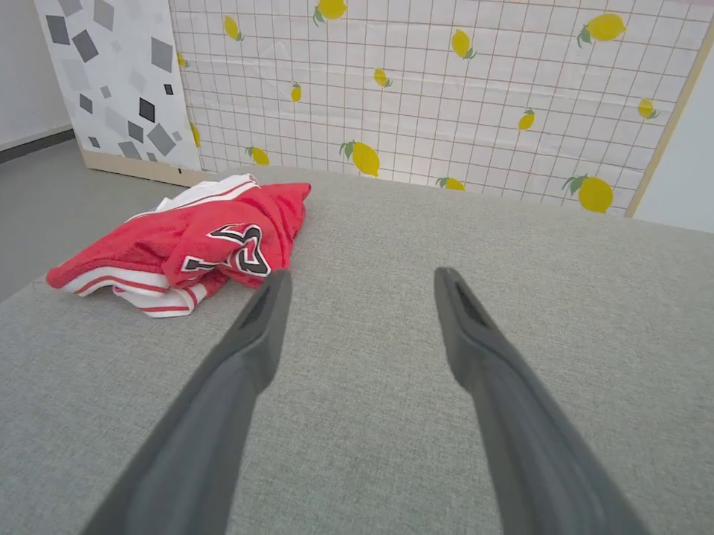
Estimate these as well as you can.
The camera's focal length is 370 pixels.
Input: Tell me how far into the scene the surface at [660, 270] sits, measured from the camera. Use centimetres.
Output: approximately 33 centimetres
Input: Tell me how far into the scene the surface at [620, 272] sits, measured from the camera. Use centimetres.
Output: approximately 32 centimetres
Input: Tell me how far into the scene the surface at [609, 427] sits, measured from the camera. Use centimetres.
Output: approximately 21 centimetres
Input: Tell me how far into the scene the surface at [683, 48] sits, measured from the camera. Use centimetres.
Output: approximately 68 centimetres
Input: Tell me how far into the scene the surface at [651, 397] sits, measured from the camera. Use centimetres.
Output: approximately 22 centimetres
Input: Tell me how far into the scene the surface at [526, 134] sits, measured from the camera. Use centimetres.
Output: approximately 85 centimetres
